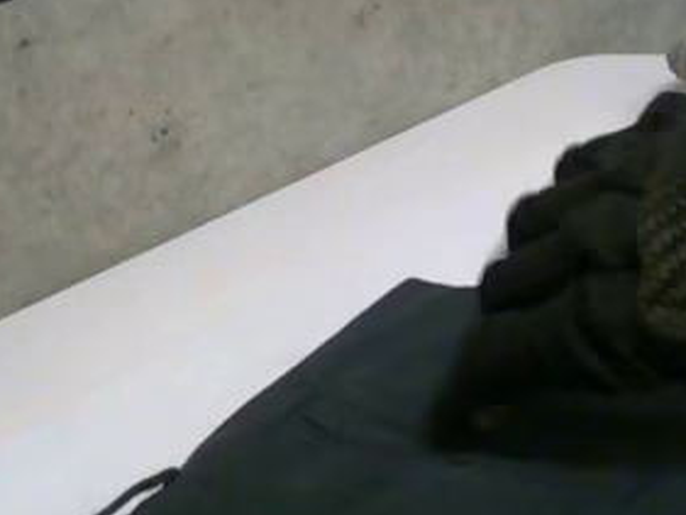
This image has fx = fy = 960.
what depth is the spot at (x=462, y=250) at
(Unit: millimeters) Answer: 551 millimeters
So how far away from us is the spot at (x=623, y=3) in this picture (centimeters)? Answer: 99.0 centimeters
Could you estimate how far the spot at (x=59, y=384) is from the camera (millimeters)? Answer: 524 millimeters
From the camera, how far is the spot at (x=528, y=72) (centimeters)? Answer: 92.3 centimeters
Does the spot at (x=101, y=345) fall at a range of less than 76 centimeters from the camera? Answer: yes
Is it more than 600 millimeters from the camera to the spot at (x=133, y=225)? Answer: yes
